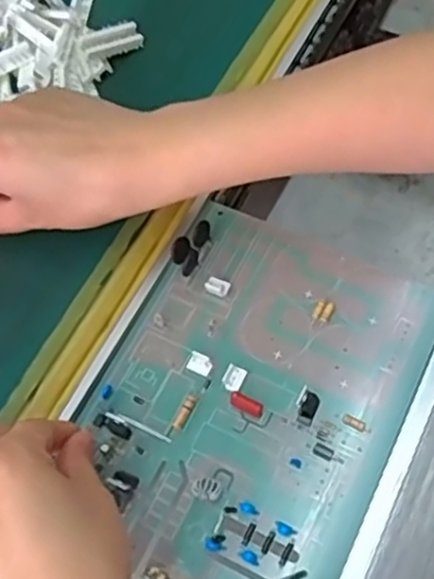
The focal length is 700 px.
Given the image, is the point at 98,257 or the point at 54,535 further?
the point at 98,257

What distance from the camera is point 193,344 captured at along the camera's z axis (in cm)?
36.7

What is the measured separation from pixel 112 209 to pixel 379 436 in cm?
16.9

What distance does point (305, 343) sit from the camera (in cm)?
35.8

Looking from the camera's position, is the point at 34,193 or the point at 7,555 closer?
the point at 7,555

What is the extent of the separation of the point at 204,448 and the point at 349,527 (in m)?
0.08

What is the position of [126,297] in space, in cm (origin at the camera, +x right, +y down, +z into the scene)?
(-4.6, 0.4, 37.6)

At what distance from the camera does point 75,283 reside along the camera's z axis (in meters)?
0.38

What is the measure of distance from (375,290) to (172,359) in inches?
4.40

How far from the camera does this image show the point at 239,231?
0.39 meters

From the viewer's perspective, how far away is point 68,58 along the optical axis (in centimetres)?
42.3

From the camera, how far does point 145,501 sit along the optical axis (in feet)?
1.11

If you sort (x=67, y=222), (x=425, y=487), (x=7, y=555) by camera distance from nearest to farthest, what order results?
(x=7, y=555), (x=425, y=487), (x=67, y=222)

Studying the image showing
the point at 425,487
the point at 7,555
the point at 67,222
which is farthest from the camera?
the point at 67,222

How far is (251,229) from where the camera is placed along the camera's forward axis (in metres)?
0.39

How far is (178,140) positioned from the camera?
1.077 feet

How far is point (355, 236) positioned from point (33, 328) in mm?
232

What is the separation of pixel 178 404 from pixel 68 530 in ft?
0.34

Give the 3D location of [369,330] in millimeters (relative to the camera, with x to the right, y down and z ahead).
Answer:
(79, 21, 357)

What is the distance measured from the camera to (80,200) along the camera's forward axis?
0.34 m

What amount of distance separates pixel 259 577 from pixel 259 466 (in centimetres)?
4.8

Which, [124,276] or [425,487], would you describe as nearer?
[425,487]

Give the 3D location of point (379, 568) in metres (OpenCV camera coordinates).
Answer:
(0.070, 0.119, 0.300)
